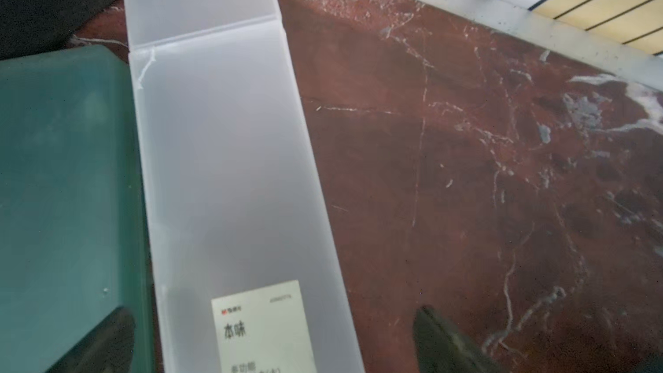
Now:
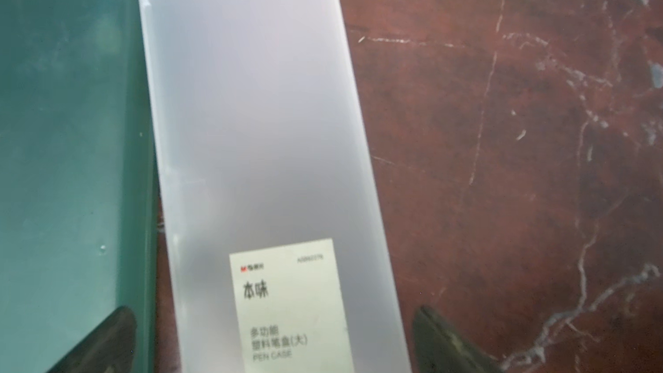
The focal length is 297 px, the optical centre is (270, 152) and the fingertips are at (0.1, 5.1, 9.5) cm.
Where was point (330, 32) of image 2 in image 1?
[290, 109]
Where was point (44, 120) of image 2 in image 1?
[43, 186]
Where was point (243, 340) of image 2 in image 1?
out of view
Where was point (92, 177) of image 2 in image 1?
[89, 230]
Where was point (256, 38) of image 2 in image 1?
[231, 115]
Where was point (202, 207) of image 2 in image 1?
[187, 259]
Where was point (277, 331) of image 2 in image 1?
[254, 367]
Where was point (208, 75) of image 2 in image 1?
[191, 145]
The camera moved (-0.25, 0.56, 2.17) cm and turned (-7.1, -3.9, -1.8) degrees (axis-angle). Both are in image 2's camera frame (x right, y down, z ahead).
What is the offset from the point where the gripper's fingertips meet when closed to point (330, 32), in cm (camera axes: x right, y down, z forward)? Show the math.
Same point in image 1: (290, 109)
Lens distortion: small, but non-square pixels can throw off triangulation
Depth by eye ≈ 10.1 cm
Right of the camera ≈ 2.0 cm
Down from the camera ≈ -3.8 cm
Offset = (right, down, depth) - fingertips = (2.0, -3.8, 10.1) - (0.1, 5.1, 9.5) = (1.9, -8.9, 0.6) cm
Between the fingers? no
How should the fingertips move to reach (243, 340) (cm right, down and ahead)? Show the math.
Same point in image 1: out of view, so can't triangulate
Depth by eye ≈ 9.6 cm
Right of the camera ≈ -0.9 cm
Down from the camera ≈ 5.7 cm
Offset = (right, down, depth) - fingertips = (-0.9, 5.7, 9.6) - (0.1, 5.1, 9.5) = (-1.0, 0.6, 0.1) cm
Between the fingers? yes
